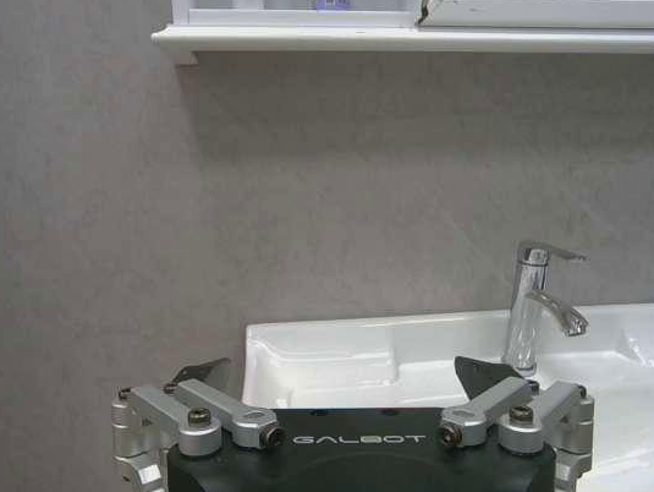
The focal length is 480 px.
Give me the depth of point (x=121, y=49). Reply in plain English.
Answer: 61.8 cm, roughly.
How far from point (x=53, y=262) is point (x=219, y=130)? Reply in plain English.
Answer: Close to 29.6 cm.
Say the depth of point (x=169, y=288). Reply in plain English.
Answer: Roughly 68.4 cm.
i need the depth for point (x=53, y=262)
Reply in plain English.
Answer: 65.9 cm or so.
please estimate depth for point (x=84, y=402)
Reply in plain English.
Answer: Somewhere near 70.4 cm.
distance camera point (x=456, y=212)
Reply in plain English.
Answer: I'd estimate 71.3 cm.
So how far is point (x=456, y=212) from point (x=278, y=246)? Reply in plain English.
Answer: Looks like 26.6 cm.
